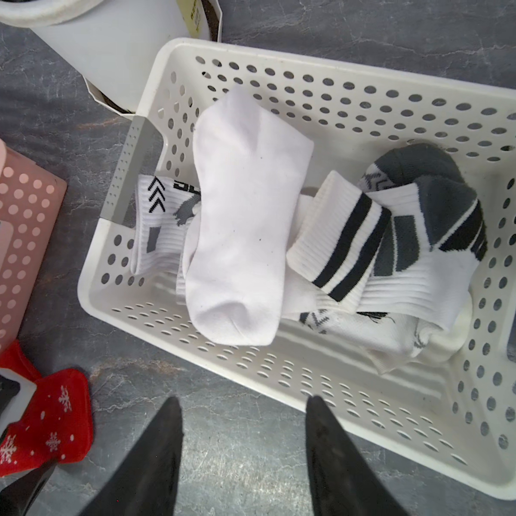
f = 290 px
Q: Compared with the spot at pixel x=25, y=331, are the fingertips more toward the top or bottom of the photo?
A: The fingertips are closer to the bottom edge than the spot at pixel x=25, y=331.
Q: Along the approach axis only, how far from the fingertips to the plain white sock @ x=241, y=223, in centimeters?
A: In the pointing direction, the distance still to close between the jaws and the plain white sock @ x=241, y=223 is 13.1 centimeters.
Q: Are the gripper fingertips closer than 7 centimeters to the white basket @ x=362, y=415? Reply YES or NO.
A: NO
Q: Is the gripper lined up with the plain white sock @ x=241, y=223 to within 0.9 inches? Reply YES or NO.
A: YES
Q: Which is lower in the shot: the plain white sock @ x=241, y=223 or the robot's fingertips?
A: The robot's fingertips are lower in the shot.
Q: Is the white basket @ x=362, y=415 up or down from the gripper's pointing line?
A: For pointing at the white basket @ x=362, y=415, the required vertical shift in the end effector's frame is down.
